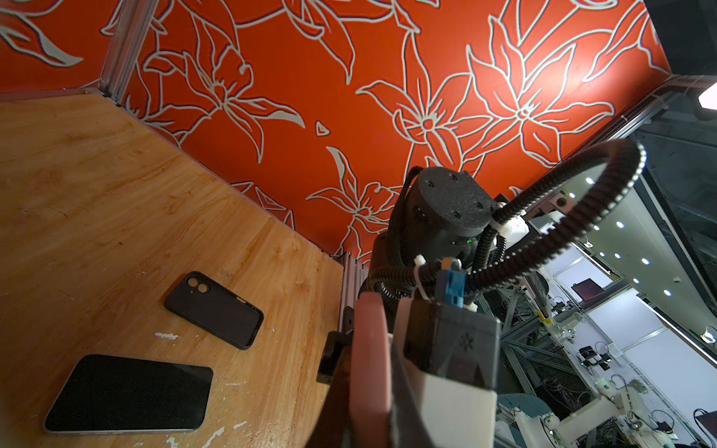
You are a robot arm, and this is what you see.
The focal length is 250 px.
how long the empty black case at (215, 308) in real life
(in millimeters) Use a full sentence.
The longest measurement of the empty black case at (215, 308) is around 153 mm.
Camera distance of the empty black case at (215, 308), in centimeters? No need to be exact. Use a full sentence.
Relative to the camera, the empty black case at (215, 308) sits at a depth of 43 cm.
